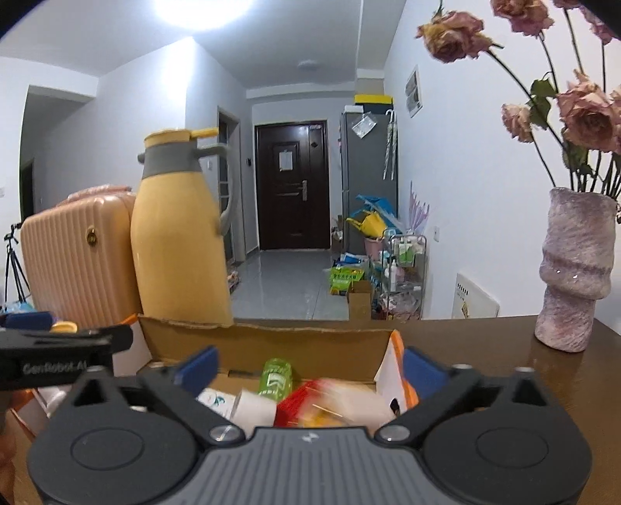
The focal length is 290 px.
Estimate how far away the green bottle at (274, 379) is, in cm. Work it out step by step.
Real size ≈ 3.4 cm
Opposite edges: (261, 375), (293, 385)
Apparent size = √((293 - 261)² + (385 - 375)²) = 34 px
Depth = focal length × real size / apparent size = 290 × 3.4 / 34 = 29.0 cm
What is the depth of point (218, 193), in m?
3.234
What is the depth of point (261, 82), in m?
3.482
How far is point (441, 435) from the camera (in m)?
0.052
